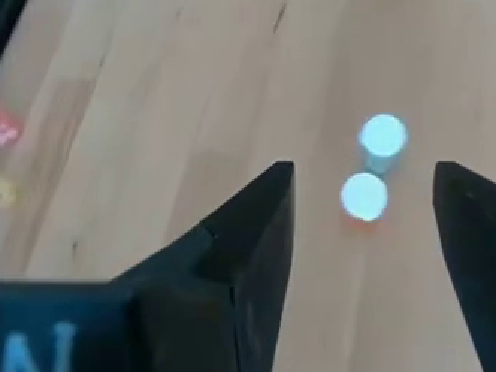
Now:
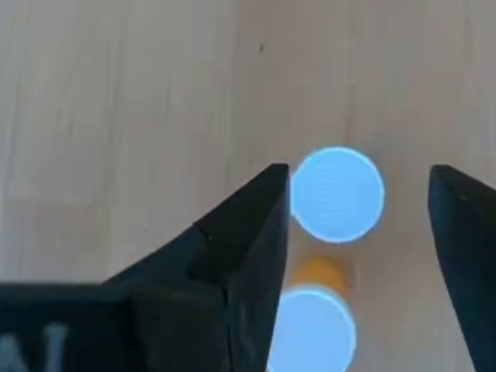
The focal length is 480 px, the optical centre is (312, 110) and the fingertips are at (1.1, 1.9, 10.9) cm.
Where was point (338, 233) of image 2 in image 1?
[382, 150]
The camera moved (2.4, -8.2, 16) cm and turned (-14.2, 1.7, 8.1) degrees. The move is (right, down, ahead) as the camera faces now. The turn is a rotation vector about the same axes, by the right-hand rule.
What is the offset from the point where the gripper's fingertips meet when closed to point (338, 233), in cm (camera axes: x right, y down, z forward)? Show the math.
In image 1: (382, 150)
Lens distortion: small
Without the rotation = (382, 150) rotated by (14.2, -1.7, -8.1) degrees = (365, 21)
Disparity in y = 21 - 233 = -212 px
Pixels from centre = 21 - 110 = -89 px
Depth = (focal length * move down - pixels from centre * move ahead) / disparity = (480 * (-8.2) - (-89) * 16) / (-212) = (-3936 - (-1424)) / (-212) = -2512 / (-212) = 11.8 cm
Right of the camera = (x - centre x) * depth / focal length = (338 - 312) * 11.8 / 480 = 0.6 cm
Down from the camera = (y - centre y) * depth / focal length = (233 - 110) * 11.8 / 480 = 3.0 cm
Offset = (right, down, depth) - fingertips = (0.6, 3.0, 11.8) - (1.1, 1.9, 10.9) = (-0.5, 1.1, 0.9) cm
Between the fingers? maybe
